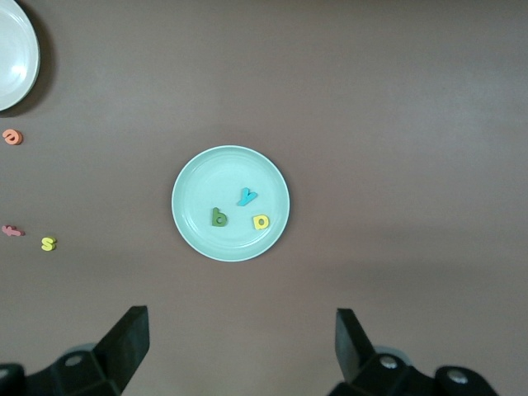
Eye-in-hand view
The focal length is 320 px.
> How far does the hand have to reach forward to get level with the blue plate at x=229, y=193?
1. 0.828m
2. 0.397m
2
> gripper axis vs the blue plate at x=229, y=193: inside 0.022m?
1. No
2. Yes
1
